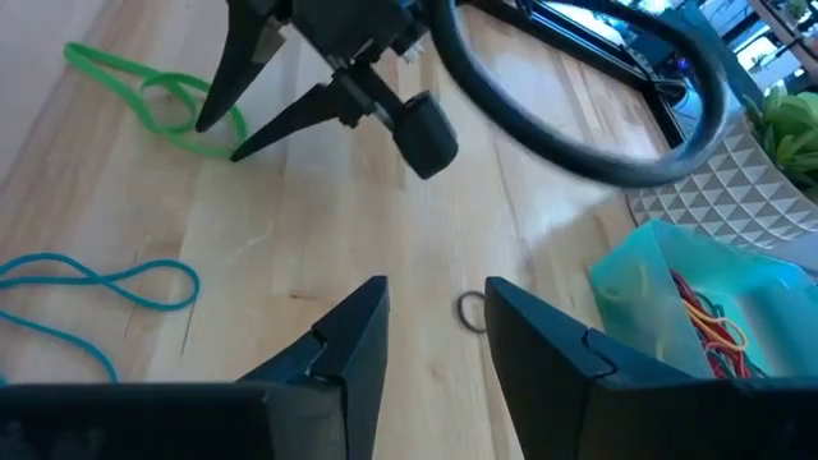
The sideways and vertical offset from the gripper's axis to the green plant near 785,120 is 31.6 cm right and 1.7 cm up.
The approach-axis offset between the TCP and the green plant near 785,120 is 27.2 cm.
